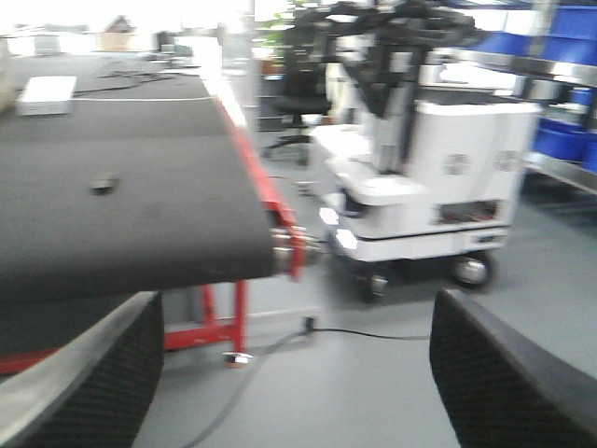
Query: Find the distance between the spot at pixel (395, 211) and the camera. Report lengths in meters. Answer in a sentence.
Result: Looking through the camera, the spot at pixel (395, 211) is about 1.833 meters away.
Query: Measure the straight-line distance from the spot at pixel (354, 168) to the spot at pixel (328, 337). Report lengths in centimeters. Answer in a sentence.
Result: A string stretched from the spot at pixel (354, 168) to the spot at pixel (328, 337) would measure 72.2 centimeters.
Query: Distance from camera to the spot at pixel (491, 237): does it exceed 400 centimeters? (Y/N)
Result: N
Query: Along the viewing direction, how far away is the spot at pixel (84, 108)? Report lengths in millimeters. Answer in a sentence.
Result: From where the picture was taken, the spot at pixel (84, 108) is about 1601 millimeters away.
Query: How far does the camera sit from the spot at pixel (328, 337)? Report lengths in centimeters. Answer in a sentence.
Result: Looking through the camera, the spot at pixel (328, 337) is about 176.8 centimeters away.
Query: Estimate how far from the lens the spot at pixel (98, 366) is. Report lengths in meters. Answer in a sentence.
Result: The spot at pixel (98, 366) appears at a camera distance of 0.083 meters.
